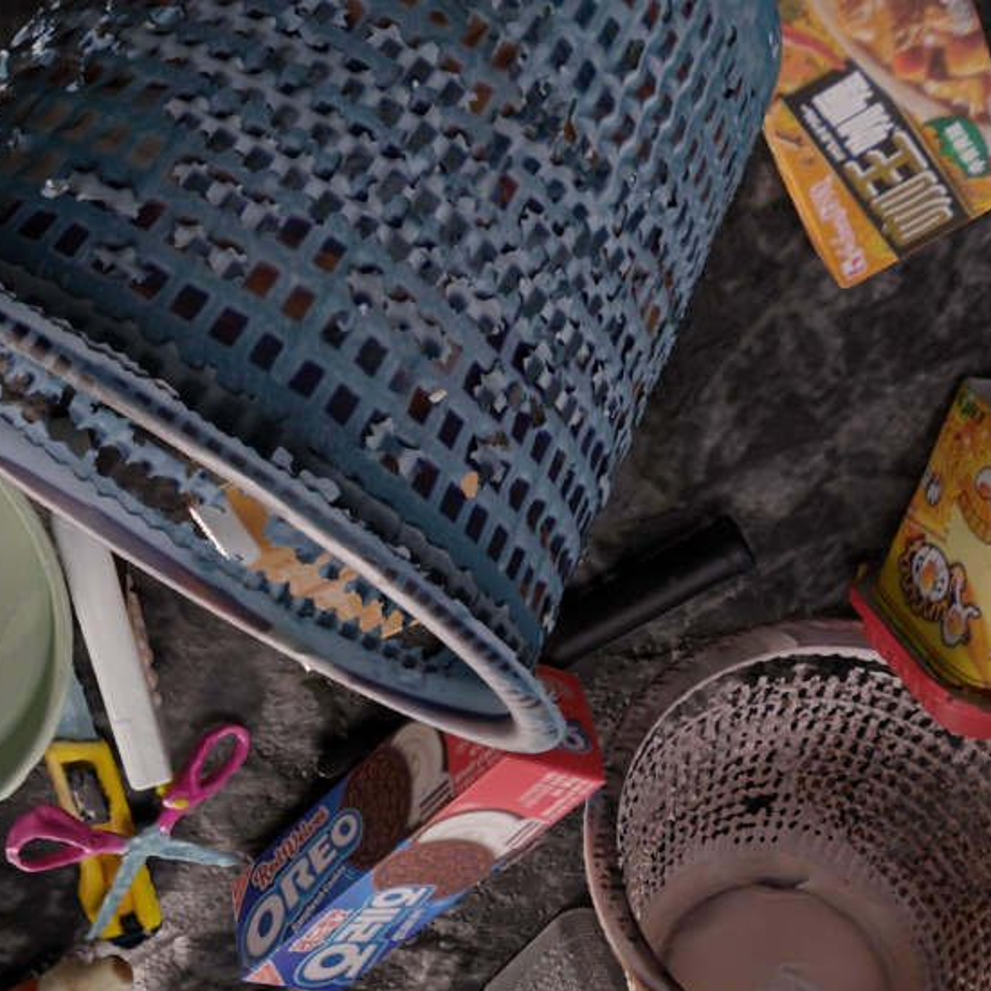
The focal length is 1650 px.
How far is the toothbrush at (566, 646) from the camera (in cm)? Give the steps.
Edges: (317, 770), (743, 535)
Real size across the line of sight ~ 21.0 cm
Size in pixels = sqrt((743 - 317)**2 + (770 - 535)**2) = 487 px
Depth = focal length * real size / size in pixels = 1650 * 21.0 / 487 = 71.1 cm
